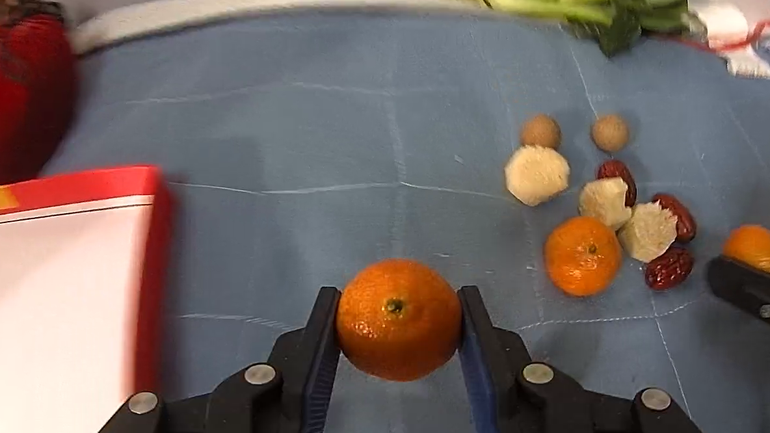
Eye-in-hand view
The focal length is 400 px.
1. Width across the orange seen at (x=397, y=321), please.
1: 0.03 m
2: 0.07 m
3: 0.16 m
1
2. Say which is nearer to the lens: the blue quilt seen at (x=318, y=145) or the orange seen at (x=397, y=321).
1: the blue quilt
2: the orange
2
